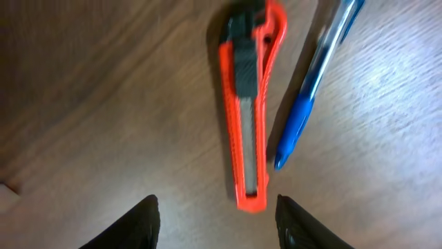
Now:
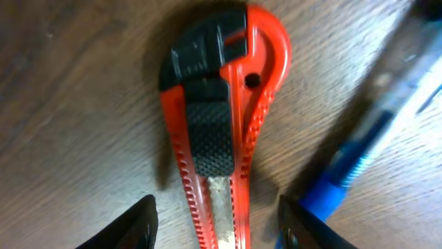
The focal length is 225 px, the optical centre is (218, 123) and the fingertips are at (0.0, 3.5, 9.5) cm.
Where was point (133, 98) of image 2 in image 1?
[199, 54]
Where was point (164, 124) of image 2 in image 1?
[216, 70]
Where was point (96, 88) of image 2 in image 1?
[179, 48]
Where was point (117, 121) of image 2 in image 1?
[188, 69]
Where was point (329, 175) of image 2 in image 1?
[300, 95]
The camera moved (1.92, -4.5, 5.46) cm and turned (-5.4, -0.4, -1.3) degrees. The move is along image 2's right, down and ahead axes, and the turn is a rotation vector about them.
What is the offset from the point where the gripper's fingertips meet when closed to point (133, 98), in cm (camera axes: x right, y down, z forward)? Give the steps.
Match in image 1: (199, 54)
Lens distortion: small
Corrected for the turn = (199, 54) rotated by (5.4, 0.4, 1.3) degrees = (202, 30)
Disparity in x = 202 - 133 = 69 px
Pixels from centre = 202 - 218 = -16 px
Depth = (focal length × move right - pixels from centre × move ahead) / disparity = (225 × 1.92 - (-16) × 5.46) / 69 = (432 - (-87.36)) / 69 = 519.36 / 69 = 7.5 cm
Right of the camera = (x - centre x) × depth / focal length = (133 - 218) × 7.5 / 225 = -2.8 cm
Down from the camera = (y - centre y) × depth / focal length = (98 - 123) × 7.5 / 225 = -0.8 cm
From the fingertips = (right, down, depth) - fingertips = (-2.8, -0.8, 7.5) - (0.0, 3.5, 9.5) = (-2.8, -4.3, -2.0) cm
Would the fingertips close on that exact spot? no
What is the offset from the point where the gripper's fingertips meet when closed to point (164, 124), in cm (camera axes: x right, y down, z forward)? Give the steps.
Match in image 1: (216, 70)
Lens distortion: small
Corrected for the turn = (216, 70) rotated by (5.4, 0.4, 1.3) degrees = (219, 47)
Disparity in y = 47 - 124 = -77 px
Pixels from centre = 47 - 123 = -76 px
Depth = (focal length × move down - pixels from centre × move ahead) / disparity = (225 × (-4.5) - (-76) × 5.46) / (-77) = (-1012.5 - (-414.96)) / (-77) = -597.54 / (-77) = 7.8 cm
Right of the camera = (x - centre x) × depth / focal length = (164 - 218) × 7.8 / 225 = -1.9 cm
Down from the camera = (y - centre y) × depth / focal length = (124 - 123) × 7.8 / 225 = 0.0 cm
From the fingertips = (right, down, depth) - fingertips = (-1.9, 0.0, 7.8) - (0.0, 3.5, 9.5) = (-1.9, -3.5, -1.7) cm
Would the fingertips close on that exact spot? no
